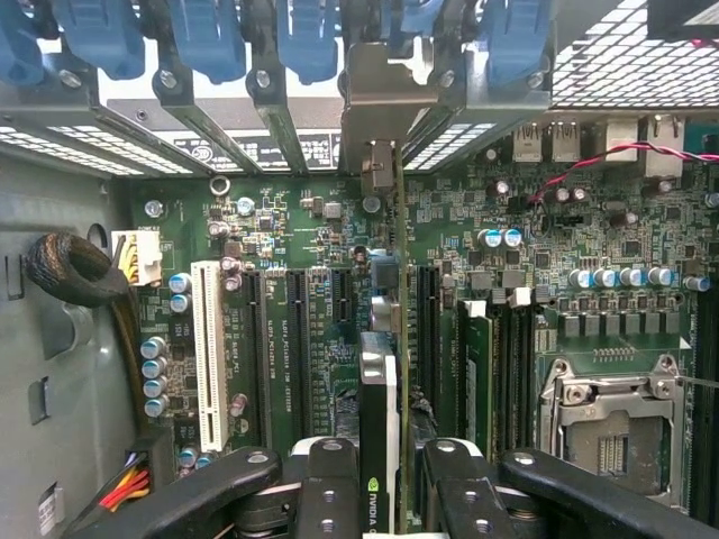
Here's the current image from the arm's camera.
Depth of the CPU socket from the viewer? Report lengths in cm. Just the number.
22.2
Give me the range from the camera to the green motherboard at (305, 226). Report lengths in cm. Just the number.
20.7
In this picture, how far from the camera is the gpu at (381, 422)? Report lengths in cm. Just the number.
12.9
